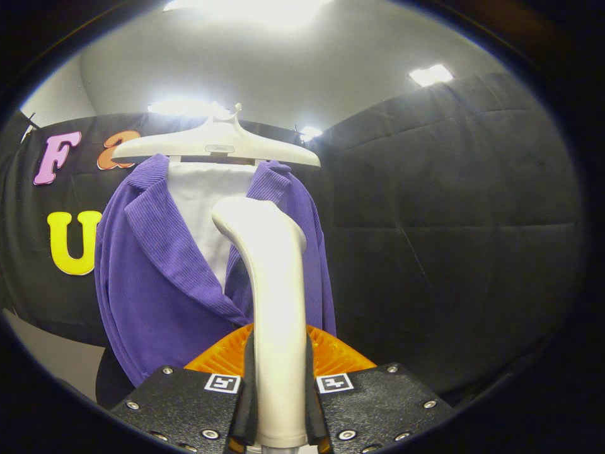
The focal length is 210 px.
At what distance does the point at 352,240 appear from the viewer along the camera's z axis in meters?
0.785

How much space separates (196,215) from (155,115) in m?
0.961

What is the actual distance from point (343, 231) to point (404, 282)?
346mm

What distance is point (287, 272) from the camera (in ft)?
0.407

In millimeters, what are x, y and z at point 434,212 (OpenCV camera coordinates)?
(389, -53, 516)

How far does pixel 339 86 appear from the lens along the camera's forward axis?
1.926 metres

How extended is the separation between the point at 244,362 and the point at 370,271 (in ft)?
2.230

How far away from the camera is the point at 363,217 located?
0.749 metres

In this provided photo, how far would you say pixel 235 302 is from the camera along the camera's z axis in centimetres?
24.6

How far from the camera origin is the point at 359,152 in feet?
2.577

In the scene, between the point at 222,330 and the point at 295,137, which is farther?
the point at 295,137

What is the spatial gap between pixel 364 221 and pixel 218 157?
592 millimetres

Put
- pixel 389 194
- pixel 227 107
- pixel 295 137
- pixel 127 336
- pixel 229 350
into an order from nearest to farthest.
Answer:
pixel 229 350 < pixel 127 336 < pixel 389 194 < pixel 295 137 < pixel 227 107

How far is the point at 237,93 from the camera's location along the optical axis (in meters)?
1.967

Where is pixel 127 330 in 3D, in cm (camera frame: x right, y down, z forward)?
(-23.5, 16.2, 17.0)

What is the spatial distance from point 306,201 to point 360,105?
2918mm

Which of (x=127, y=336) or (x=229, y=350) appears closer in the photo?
(x=229, y=350)

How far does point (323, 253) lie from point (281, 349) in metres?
0.260

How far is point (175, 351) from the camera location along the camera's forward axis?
200 mm

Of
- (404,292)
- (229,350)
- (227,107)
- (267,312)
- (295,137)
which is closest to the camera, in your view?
(229,350)

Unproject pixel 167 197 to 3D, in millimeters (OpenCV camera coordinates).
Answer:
(-175, -47, 229)

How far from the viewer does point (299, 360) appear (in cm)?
9.0

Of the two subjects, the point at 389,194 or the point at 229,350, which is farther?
the point at 389,194
